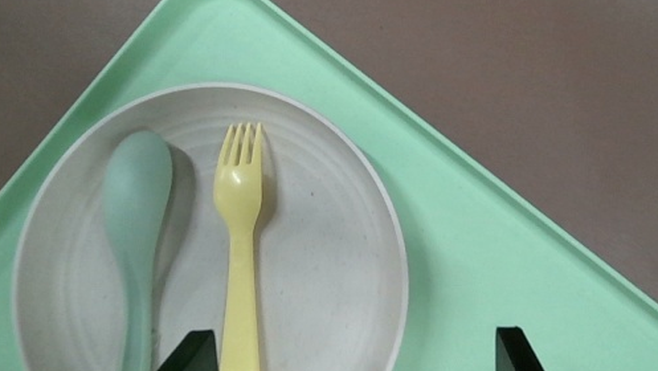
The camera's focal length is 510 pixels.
If the arms must not cross, with one working from the image's left and the other from its right, which object goes to the right arm, the spoon located at x=139, y=171 or the fork located at x=238, y=162? Return JSON.
=> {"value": "the fork"}
Would nudging the camera leftward bring the spoon located at x=139, y=171 closer to the middle of the view? Return JSON.
=> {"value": "yes"}
